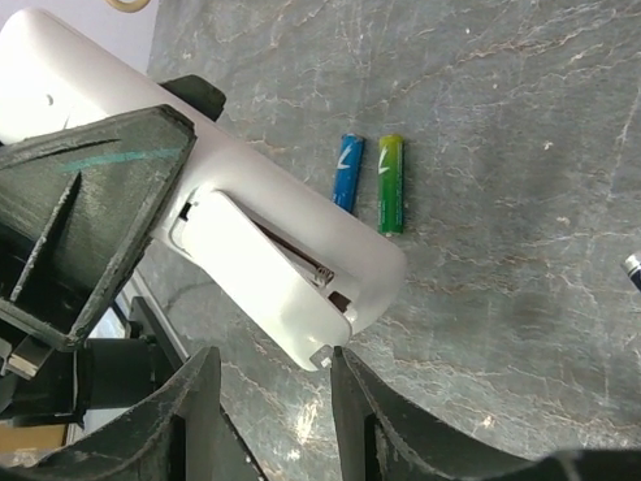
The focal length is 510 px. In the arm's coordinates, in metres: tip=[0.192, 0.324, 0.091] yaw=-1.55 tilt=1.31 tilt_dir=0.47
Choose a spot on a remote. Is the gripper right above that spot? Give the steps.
Remote: pixel (193, 198)
Where the gripper would land: (316, 359)
Offset right in the image ≈ -0.007 m
Offset up in the image ≈ 0.047 m
Image right, in the arm's axes = (cos(yaw), sin(yaw)) = (cos(-1.55), sin(-1.55)) = (0.021, -1.000)
Image up, in the arm's axes = (-sin(yaw), cos(yaw)) = (1.000, 0.021)
Move = offset right · image right + offset up · image up = -0.007 · (0.021, -1.000) + 0.047 · (1.000, 0.021) = (0.047, 0.008) m
Goal = tip + move = (0.192, 0.324) + (0.047, 0.008) = (0.239, 0.332) m
Length of the move = √(0.047² + 0.008²) = 0.048 m
Lined up (within 0.02 m)? 0.048 ≥ 0.02, so no
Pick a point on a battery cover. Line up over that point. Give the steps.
Battery cover: pixel (258, 276)
Where the gripper would land: (316, 359)
Offset right in the image ≈ -0.003 m
Offset up in the image ≈ 0.025 m
Image right, in the arm's axes = (cos(yaw), sin(yaw)) = (cos(-1.55), sin(-1.55)) = (0.021, -1.000)
Image up, in the arm's axes = (-sin(yaw), cos(yaw)) = (1.000, 0.021)
Move = offset right · image right + offset up · image up = -0.003 · (0.021, -1.000) + 0.025 · (1.000, 0.021) = (0.025, 0.004) m
Goal = tip + move = (0.192, 0.324) + (0.025, 0.004) = (0.217, 0.328) m
Length of the move = √(0.025² + 0.004²) = 0.025 m
Already lined up (within 0.02 m)? 0.025 ≥ 0.02, so no
